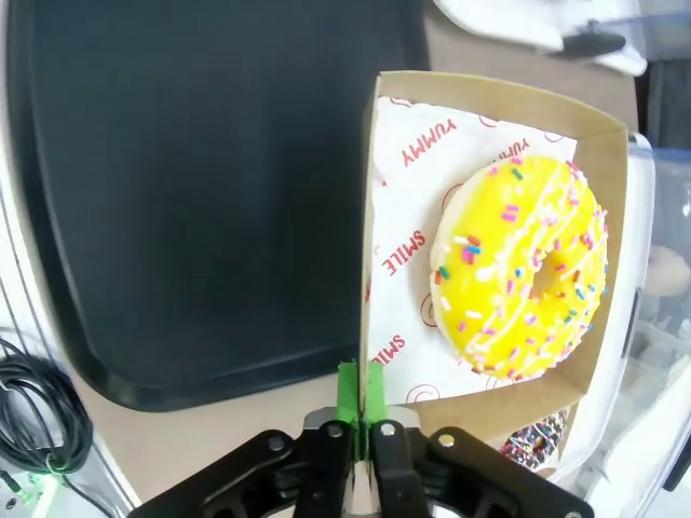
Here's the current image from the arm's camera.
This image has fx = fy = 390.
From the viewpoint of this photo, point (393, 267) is 13.7cm away.
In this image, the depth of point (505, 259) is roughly 11.3cm.
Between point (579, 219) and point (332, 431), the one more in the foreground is point (332, 431).
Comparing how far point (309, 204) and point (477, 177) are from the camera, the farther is point (309, 204).
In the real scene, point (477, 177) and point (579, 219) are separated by 4.2cm, point to point.
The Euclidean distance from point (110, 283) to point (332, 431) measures 18.3cm.
